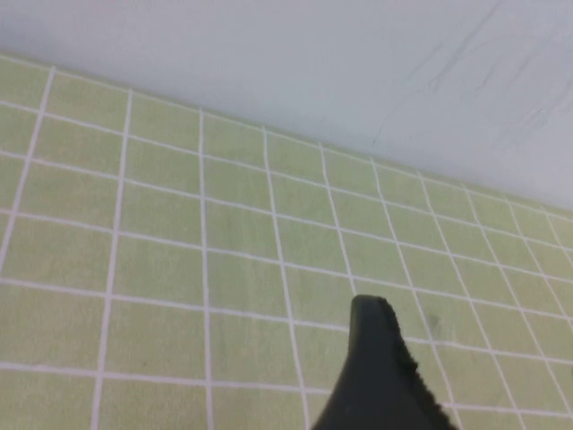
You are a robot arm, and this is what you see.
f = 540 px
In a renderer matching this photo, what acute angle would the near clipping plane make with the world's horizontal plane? 51 degrees
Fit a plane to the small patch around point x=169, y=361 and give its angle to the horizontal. 0 degrees
